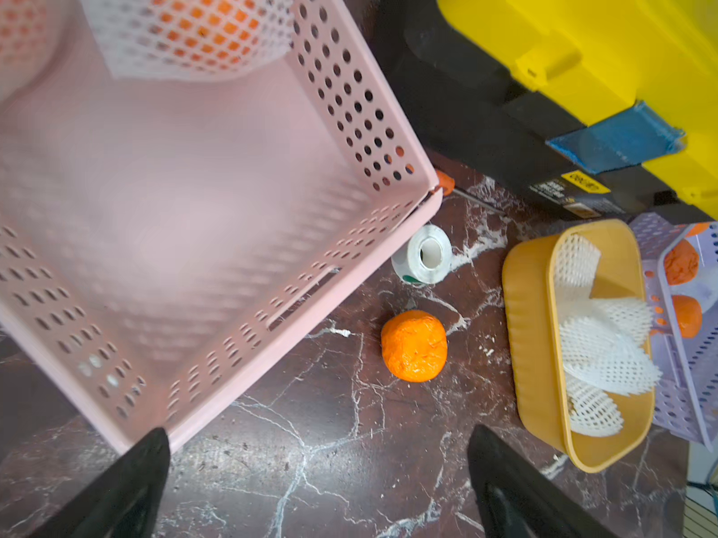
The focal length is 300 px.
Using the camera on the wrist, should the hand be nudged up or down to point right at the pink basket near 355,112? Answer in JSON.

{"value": "up"}

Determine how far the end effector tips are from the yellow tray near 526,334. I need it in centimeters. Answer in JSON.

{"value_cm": 32.9}

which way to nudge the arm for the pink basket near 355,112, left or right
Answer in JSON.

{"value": "right"}

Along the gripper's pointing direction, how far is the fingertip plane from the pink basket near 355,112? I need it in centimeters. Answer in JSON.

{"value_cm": 20.6}

